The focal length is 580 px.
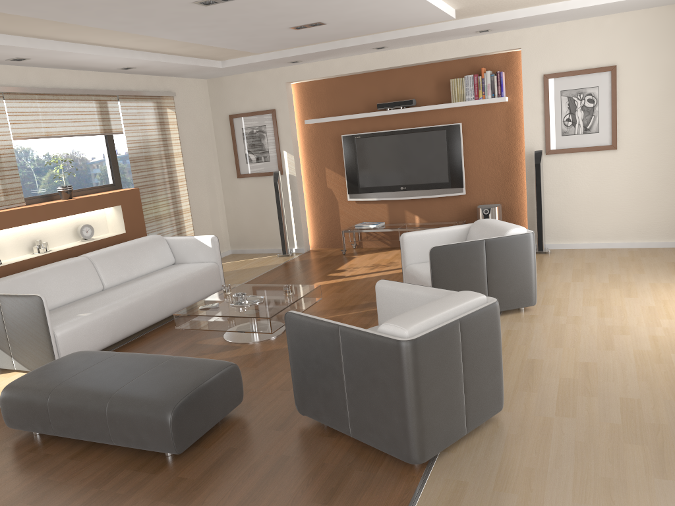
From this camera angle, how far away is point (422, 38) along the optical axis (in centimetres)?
646

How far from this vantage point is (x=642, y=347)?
3.86 meters

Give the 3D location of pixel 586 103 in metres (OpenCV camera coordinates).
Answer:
(2.72, -1.64, 6.40)

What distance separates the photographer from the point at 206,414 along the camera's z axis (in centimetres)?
320

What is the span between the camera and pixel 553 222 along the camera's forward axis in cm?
682

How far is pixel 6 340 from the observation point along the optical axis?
4.48 m

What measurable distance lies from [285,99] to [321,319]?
17.7 feet

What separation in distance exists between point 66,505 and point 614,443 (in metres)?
2.62

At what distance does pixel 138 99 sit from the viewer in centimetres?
694

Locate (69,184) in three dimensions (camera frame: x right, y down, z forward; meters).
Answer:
(-2.91, -0.75, 6.34)

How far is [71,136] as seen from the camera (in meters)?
6.04

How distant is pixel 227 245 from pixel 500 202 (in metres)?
3.93

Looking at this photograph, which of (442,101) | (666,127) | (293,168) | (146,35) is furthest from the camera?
(293,168)

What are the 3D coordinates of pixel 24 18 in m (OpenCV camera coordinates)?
(-2.20, -1.64, 4.10)

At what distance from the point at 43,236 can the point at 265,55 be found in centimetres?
320

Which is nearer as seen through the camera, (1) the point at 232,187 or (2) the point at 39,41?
(2) the point at 39,41

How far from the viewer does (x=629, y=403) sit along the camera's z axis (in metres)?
3.16

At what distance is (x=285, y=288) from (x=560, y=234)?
11.9ft

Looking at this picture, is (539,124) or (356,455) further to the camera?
(539,124)

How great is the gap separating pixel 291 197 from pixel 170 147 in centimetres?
173

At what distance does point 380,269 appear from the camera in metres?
6.77

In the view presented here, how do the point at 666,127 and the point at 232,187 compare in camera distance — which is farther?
the point at 232,187

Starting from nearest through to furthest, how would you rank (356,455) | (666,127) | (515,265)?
1. (356,455)
2. (515,265)
3. (666,127)
